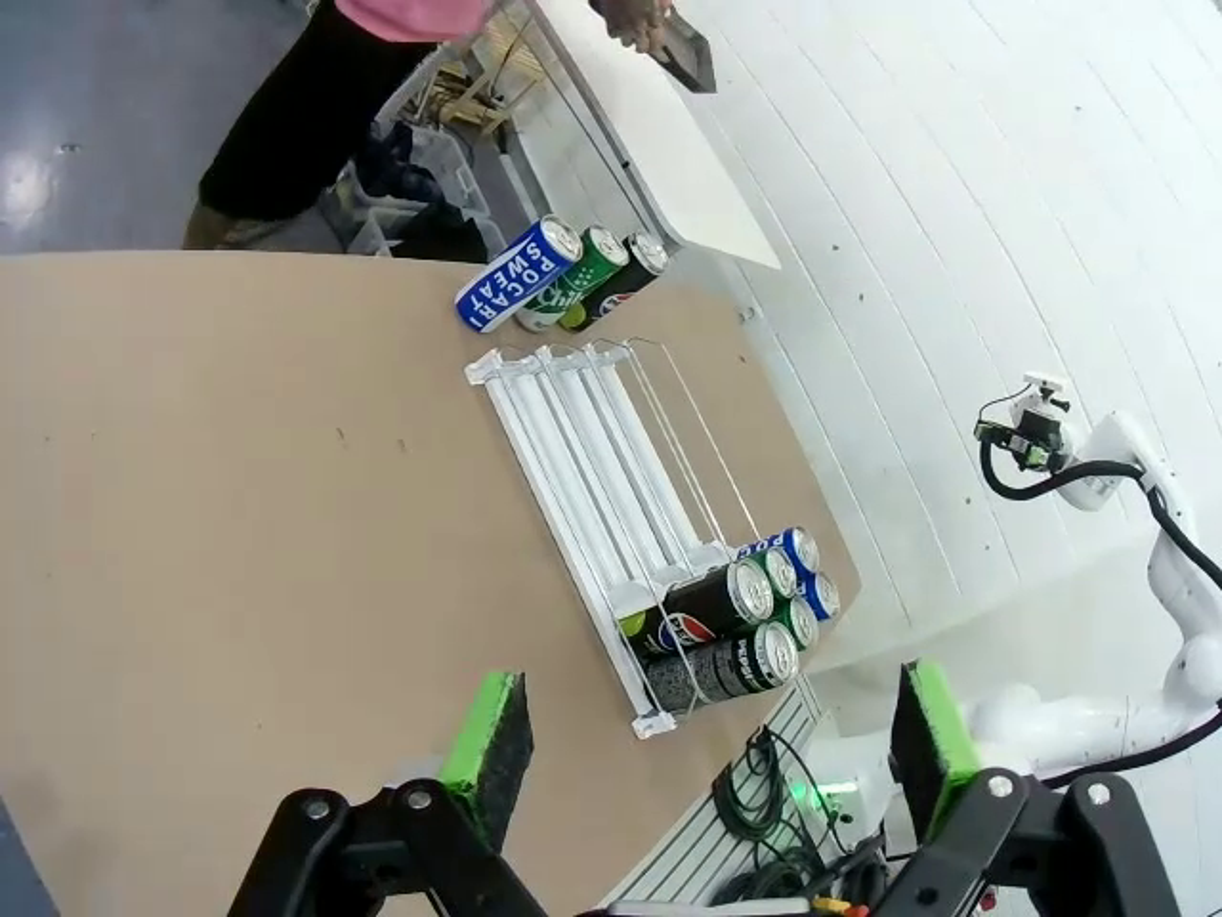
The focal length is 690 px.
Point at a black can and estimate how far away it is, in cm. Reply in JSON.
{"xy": [722, 602], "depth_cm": 54.6}
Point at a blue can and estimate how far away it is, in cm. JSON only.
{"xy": [545, 249], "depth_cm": 60.0}
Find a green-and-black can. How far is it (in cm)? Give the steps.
Pixel: (646, 253)
Opposite edges: (571, 329), (658, 241)
Size in the image = sqrt((658 - 571)^2 + (329 - 241)^2) = 124 px
Actual size: about 14.0 cm
Distance from the camera = focal length * actual size / size in the image = 690 * 14.0 / 124 = 77.9 cm
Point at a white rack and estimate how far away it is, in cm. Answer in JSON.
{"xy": [631, 543], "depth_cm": 69.9}
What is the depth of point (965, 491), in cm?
184.6
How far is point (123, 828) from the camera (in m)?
0.27
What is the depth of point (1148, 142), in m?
1.34
